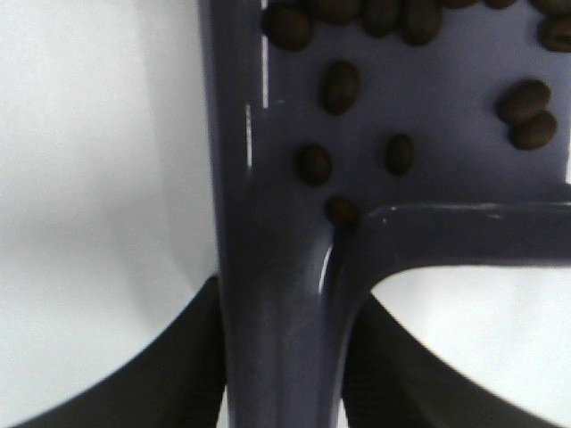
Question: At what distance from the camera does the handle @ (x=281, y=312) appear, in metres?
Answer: That's 0.127 metres.

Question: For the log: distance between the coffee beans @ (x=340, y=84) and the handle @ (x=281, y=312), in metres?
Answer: Straight line: 0.066 metres.

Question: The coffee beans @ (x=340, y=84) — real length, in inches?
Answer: It's 0.5 inches long.

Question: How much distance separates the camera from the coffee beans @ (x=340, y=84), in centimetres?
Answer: Approximately 9.9 centimetres.

